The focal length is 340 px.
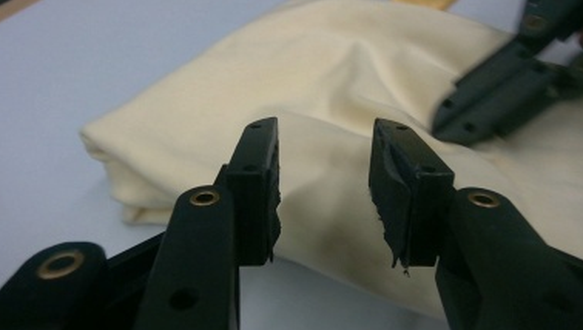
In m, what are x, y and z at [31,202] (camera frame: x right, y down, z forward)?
(-0.146, 0.021, 0.192)

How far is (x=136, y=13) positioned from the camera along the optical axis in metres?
0.305

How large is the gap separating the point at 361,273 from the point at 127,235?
0.417 ft

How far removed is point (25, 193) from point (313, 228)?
0.185 meters

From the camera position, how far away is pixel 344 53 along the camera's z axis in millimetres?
176

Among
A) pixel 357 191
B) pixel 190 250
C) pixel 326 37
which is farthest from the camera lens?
pixel 326 37

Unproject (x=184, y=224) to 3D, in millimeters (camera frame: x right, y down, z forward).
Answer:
(-21, 12, 68)

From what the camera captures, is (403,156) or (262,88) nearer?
(403,156)

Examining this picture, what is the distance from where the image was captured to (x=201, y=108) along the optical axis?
0.507 feet

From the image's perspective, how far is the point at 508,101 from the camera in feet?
0.357

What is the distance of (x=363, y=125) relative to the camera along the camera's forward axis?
142 mm

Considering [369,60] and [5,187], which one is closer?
[369,60]

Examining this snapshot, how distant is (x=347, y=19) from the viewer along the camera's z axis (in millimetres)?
187

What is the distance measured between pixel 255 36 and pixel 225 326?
0.561ft

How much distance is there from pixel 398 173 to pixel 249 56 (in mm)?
123

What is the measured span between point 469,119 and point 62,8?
15.02 inches

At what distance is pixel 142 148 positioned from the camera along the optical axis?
0.128 metres

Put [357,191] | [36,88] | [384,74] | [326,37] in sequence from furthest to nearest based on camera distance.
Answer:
[36,88] → [326,37] → [384,74] → [357,191]

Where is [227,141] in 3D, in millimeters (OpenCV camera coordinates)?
(-26, -10, 140)

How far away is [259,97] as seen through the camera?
16.3cm

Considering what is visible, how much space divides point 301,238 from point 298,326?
5.4 centimetres

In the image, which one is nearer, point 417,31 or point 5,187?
point 417,31

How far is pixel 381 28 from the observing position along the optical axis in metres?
0.179
